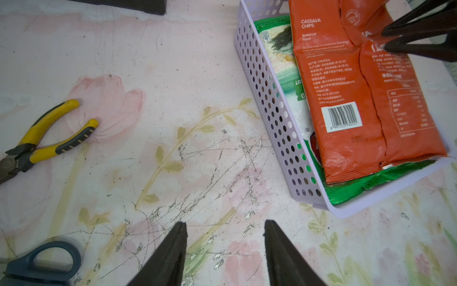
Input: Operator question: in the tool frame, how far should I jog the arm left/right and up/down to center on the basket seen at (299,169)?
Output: right: 4.0 inches and down: 1.9 inches
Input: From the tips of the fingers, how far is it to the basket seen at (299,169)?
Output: 6.4 inches
